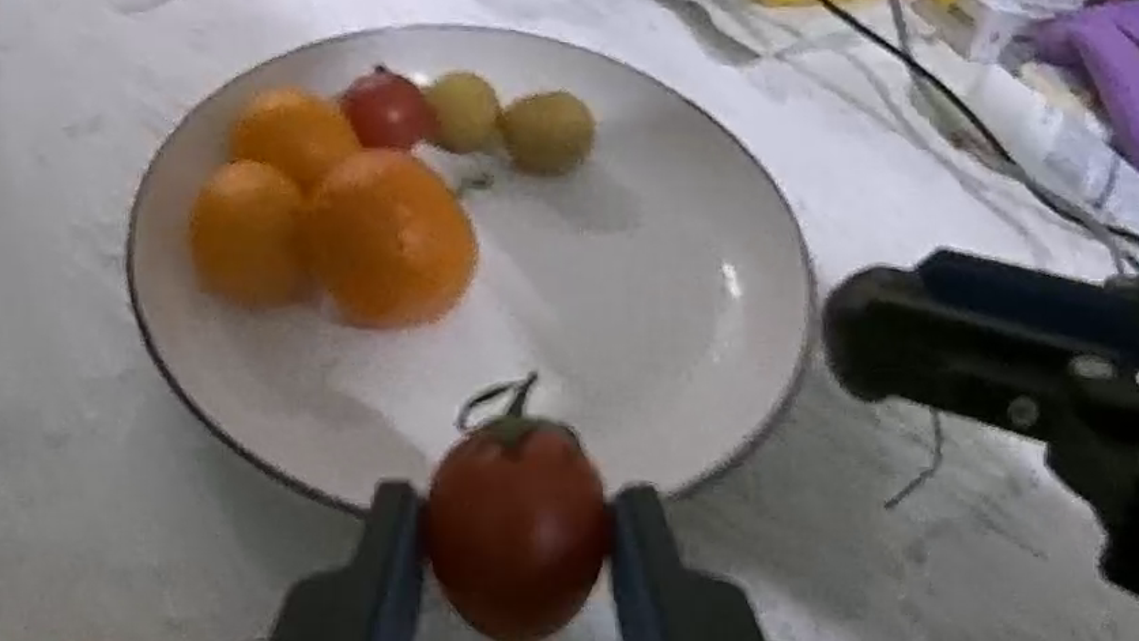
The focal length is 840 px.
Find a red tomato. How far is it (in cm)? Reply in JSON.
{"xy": [517, 545], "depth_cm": 11.1}
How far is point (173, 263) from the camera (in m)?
0.19
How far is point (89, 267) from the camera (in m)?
0.21
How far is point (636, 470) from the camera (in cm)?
18.2
